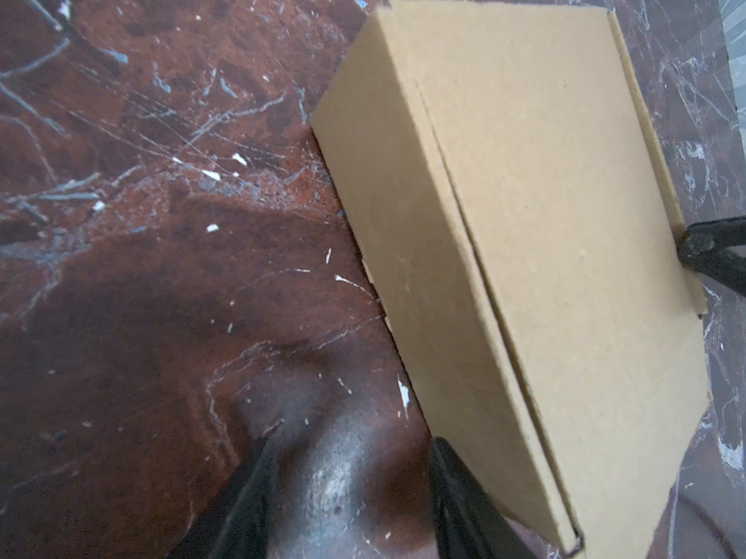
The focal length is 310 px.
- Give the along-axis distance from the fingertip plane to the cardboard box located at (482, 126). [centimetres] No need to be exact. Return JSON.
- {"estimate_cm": 4}
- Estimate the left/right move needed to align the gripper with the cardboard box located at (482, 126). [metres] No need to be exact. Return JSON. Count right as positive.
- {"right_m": 0.04}
